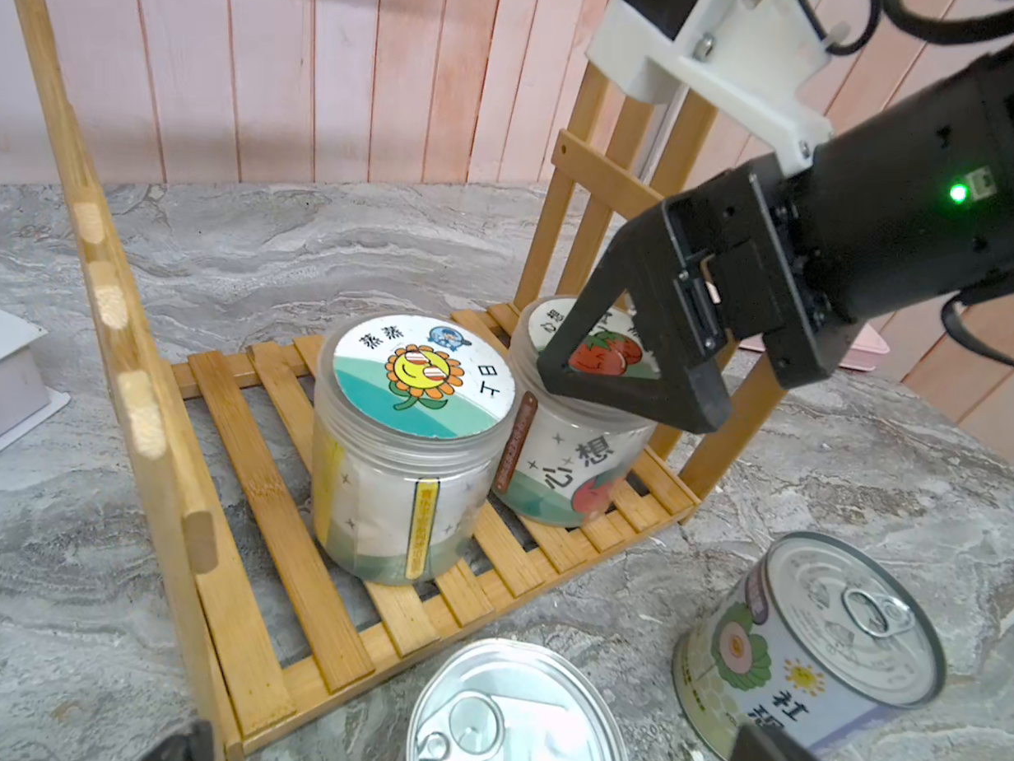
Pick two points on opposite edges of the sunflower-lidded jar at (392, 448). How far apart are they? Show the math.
Real span ≈ 7.1 cm
Edge pixels: (313, 439), (497, 460)
Apparent span = √((497 − 313)² + (460 − 439)²) = 185 px
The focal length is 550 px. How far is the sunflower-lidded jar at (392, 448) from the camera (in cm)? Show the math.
Distance from the camera = focal length × real span / apparent span = 550 × 7.1 / 185 = 21.1 cm
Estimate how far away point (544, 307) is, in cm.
27.6
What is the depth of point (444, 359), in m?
0.225
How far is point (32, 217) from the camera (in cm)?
41.0
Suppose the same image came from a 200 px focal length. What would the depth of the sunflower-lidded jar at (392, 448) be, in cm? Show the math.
Distance from the camera = focal length × real span / apparent span = 200 × 7.1 / 185 = 7.7 cm
